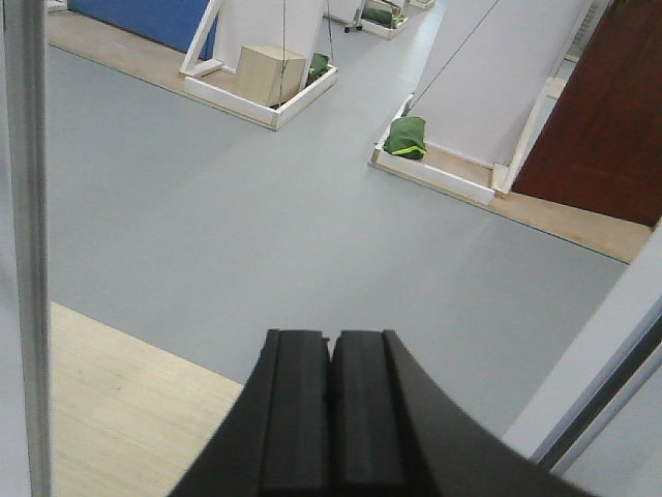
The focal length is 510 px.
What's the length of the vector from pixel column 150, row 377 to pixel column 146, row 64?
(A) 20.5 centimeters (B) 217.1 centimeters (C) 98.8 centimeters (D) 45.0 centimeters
B
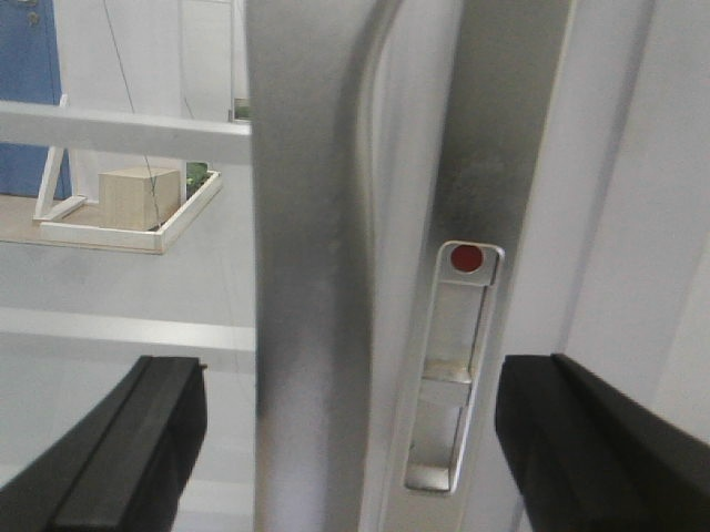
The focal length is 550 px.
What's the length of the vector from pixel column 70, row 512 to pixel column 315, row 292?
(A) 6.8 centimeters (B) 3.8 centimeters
A
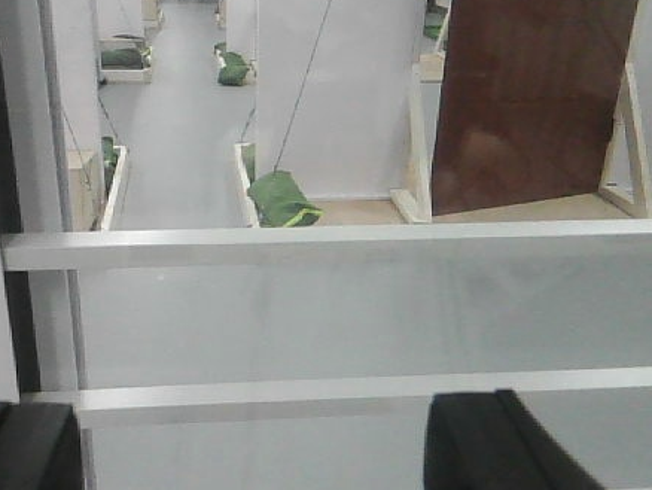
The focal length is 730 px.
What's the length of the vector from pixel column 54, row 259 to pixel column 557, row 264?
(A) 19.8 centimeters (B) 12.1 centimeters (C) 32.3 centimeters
A
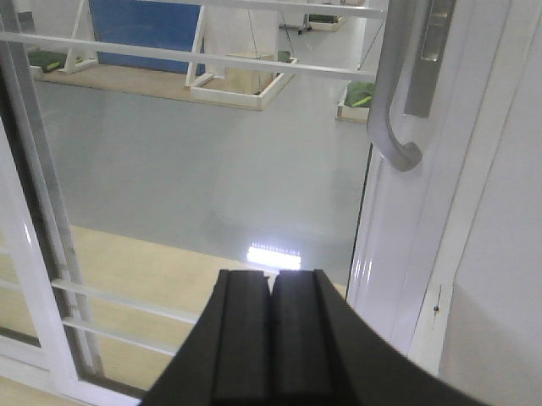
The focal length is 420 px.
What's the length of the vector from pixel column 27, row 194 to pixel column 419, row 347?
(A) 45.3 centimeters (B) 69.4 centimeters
B
